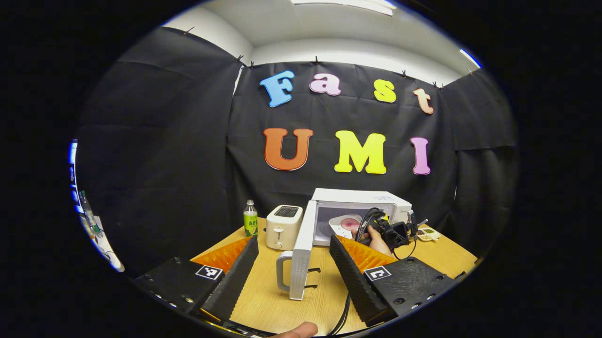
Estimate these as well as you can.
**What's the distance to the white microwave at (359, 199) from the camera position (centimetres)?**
52.7cm

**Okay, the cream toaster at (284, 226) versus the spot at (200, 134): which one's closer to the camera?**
The cream toaster at (284, 226)

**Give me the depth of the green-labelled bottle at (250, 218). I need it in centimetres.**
54.2cm

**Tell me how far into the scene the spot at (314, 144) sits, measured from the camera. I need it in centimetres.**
87.3cm

